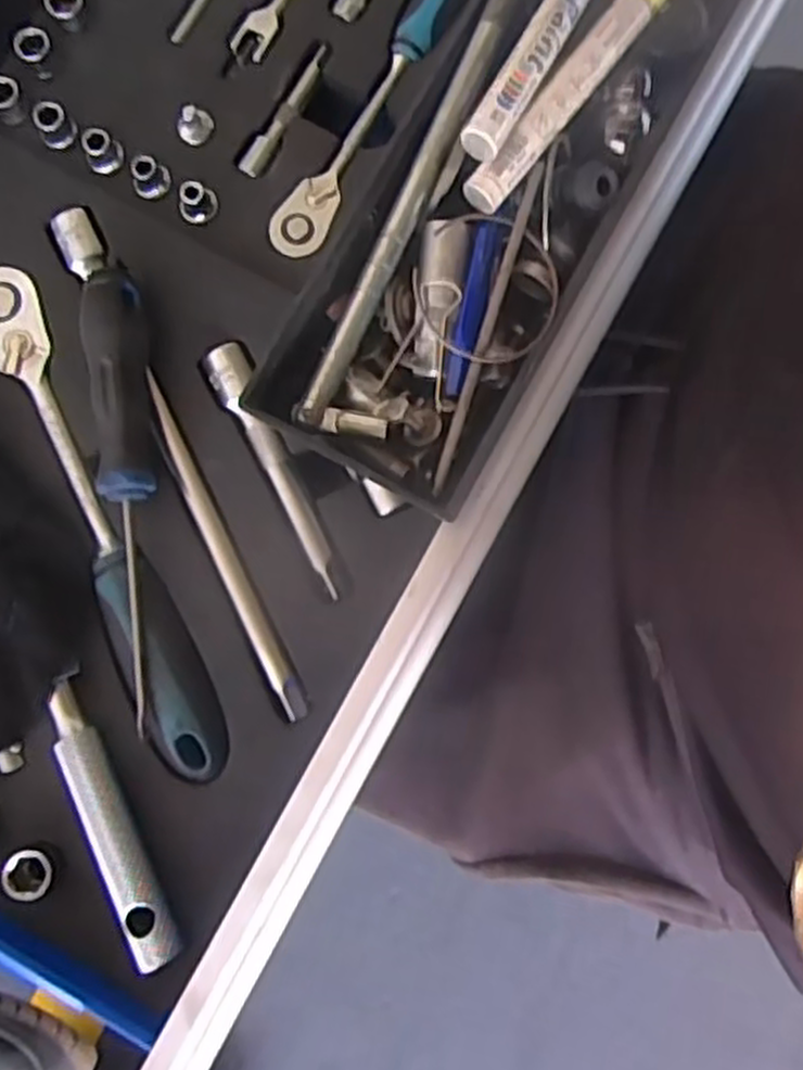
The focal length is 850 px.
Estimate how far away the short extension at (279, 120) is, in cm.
39.6
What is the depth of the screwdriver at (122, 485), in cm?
35.2
